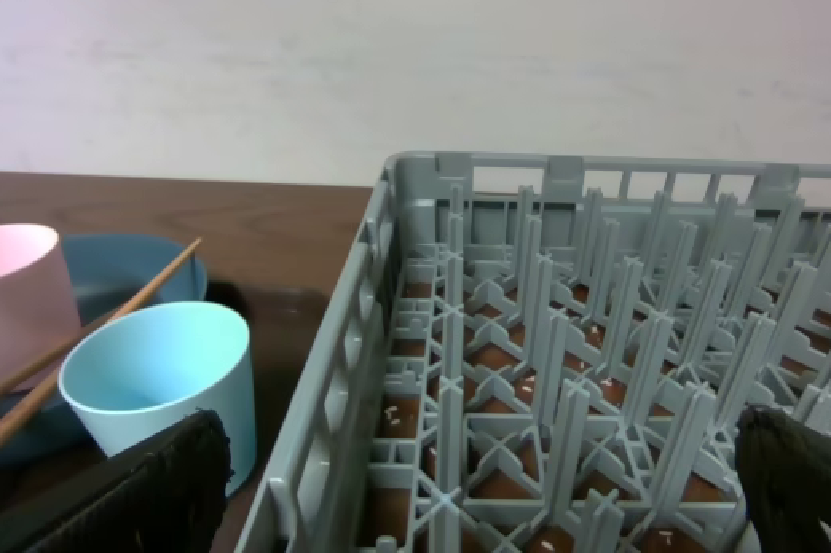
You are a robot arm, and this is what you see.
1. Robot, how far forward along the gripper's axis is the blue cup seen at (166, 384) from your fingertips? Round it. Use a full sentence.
The along-axis distance from the fingertips to the blue cup seen at (166, 384) works out to 0.14 m.
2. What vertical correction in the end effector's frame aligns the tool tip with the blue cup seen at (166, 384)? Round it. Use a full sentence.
The TCP, moving up or down in the end effector's frame to center on the blue cup seen at (166, 384), needs to go 0.10 m down.
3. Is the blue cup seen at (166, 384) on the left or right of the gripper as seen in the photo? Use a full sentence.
Relative to the gripper, the blue cup seen at (166, 384) is on the left.
